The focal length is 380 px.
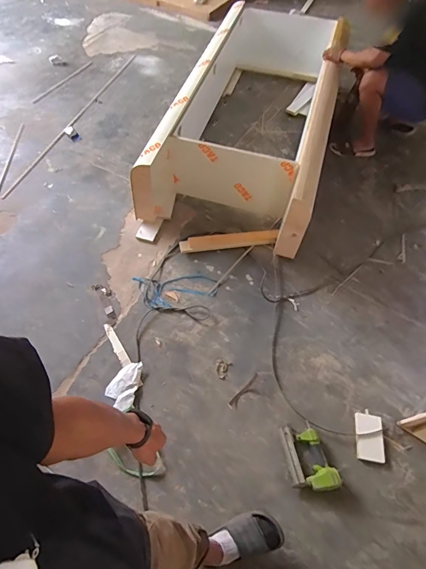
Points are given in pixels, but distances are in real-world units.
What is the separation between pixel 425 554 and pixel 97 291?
5.051 feet

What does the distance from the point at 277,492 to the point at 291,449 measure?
15.4 cm

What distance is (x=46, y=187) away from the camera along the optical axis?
199.6 centimetres

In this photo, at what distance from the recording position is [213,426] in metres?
1.41

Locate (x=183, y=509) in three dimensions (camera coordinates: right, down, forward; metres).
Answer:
(-0.105, 0.766, 1.264)

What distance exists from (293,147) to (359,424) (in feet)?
5.48

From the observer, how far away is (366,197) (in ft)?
7.06

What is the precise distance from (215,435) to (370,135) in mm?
1908

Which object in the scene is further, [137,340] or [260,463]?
[137,340]

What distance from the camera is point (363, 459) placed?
1401 mm

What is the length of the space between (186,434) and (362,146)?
192.2 centimetres

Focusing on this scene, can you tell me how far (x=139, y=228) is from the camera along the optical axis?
6.226ft

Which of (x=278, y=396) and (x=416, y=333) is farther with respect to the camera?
(x=416, y=333)

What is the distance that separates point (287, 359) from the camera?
159.3 centimetres

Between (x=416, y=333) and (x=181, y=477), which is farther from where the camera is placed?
(x=416, y=333)

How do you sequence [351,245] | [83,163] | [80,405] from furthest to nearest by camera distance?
[83,163]
[351,245]
[80,405]

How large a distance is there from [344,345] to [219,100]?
1.88 meters

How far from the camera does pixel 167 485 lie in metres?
1.30

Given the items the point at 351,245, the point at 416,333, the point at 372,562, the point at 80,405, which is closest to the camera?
the point at 80,405

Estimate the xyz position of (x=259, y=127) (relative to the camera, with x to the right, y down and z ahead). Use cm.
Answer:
(28.6, -100.9, 246.4)

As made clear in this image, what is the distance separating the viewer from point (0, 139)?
7.182 feet

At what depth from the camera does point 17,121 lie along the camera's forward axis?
2257 millimetres

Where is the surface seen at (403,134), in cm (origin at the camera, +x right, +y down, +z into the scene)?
(119.8, -95.5, 254.6)
